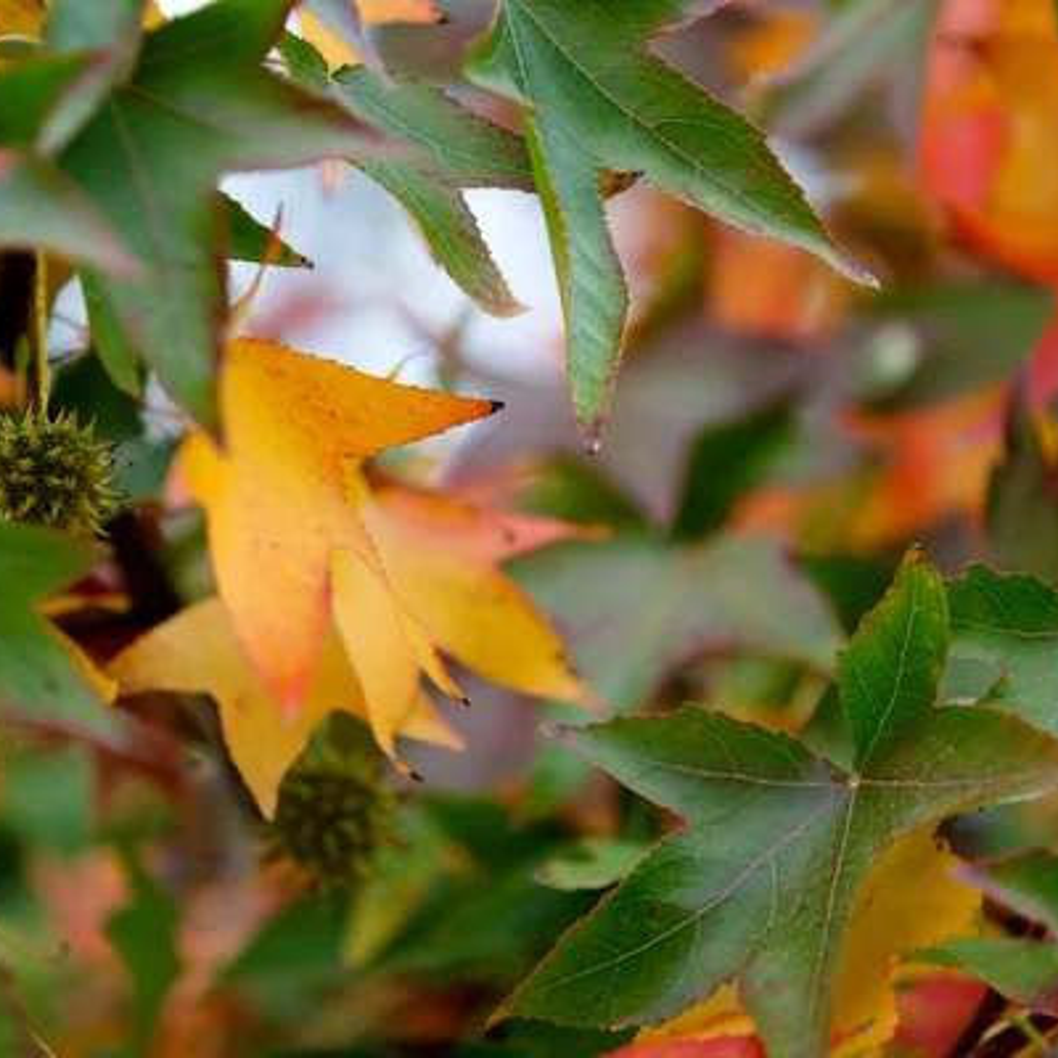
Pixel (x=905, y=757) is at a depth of 44.4 cm.
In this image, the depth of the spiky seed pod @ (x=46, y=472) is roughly 47.3 cm.
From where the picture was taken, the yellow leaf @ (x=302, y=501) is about 46.5 cm away.
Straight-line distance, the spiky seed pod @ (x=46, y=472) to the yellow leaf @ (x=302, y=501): 5.2 cm.
